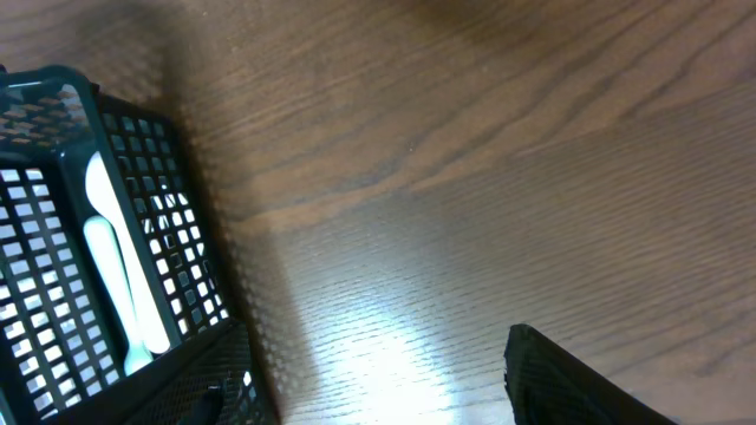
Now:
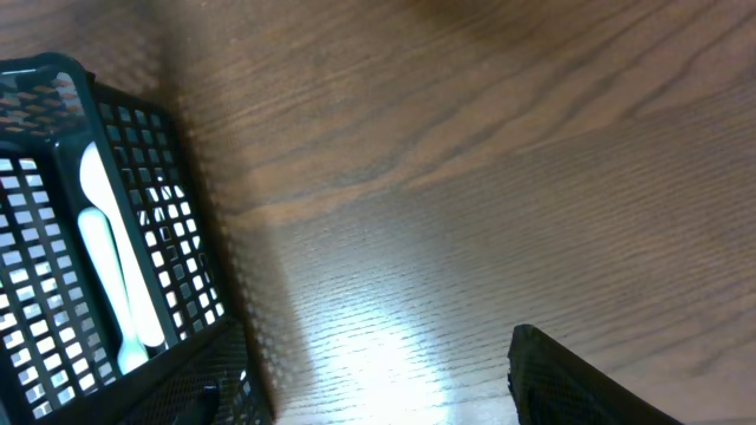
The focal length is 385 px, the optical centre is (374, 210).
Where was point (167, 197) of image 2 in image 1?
[171, 205]
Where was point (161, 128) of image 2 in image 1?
[164, 136]
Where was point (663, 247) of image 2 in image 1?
[666, 247]
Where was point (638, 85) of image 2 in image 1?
[638, 86]
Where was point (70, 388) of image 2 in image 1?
[77, 396]
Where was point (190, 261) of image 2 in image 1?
[195, 268]
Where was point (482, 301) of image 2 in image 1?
[486, 304]
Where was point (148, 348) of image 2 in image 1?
[154, 355]
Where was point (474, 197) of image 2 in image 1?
[476, 200]
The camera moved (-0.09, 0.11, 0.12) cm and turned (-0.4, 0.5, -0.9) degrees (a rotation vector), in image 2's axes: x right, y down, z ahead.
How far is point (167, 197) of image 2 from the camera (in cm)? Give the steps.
Same point in image 1: (171, 205)
Lens distortion: small
With the camera's turn undone = (171, 205) rotated by (0.4, -0.5, 0.9) degrees = (167, 199)
Disparity in y = 199 - 197 = 2 px, too small to triangulate
Depth by eye ≈ 24.0 cm
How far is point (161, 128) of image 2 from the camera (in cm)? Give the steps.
Same point in image 1: (164, 136)
Lens distortion: small
With the camera's turn undone = (164, 136) rotated by (0.4, -0.5, 0.9) degrees = (161, 130)
Disparity in y = 130 - 128 = 2 px, too small to triangulate
Depth by eye ≈ 25.6 cm
